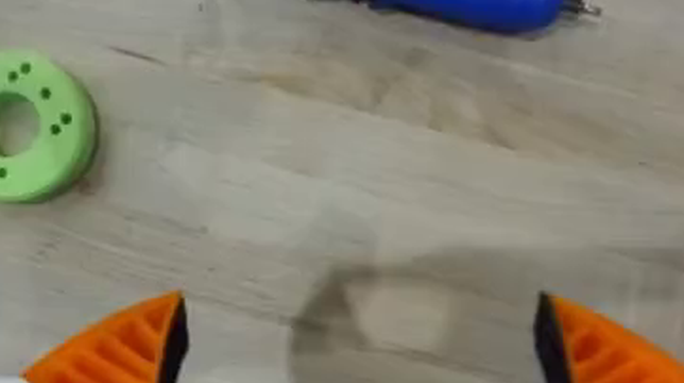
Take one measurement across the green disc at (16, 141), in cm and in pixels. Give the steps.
Actual size ~ 8.7 cm
Endpoints: (16, 51), (16, 200)
Size in pixels = 200 - 51 = 149 px
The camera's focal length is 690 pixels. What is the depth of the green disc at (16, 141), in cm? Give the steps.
Depth = focal length * actual size / size in pixels = 690 * 8.7 / 149 = 40.3 cm
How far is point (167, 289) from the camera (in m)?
0.420
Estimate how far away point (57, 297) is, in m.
0.422
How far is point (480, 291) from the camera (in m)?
0.417
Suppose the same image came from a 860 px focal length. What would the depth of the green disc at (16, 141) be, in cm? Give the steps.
Depth = focal length * actual size / size in pixels = 860 * 8.7 / 149 = 50.2 cm
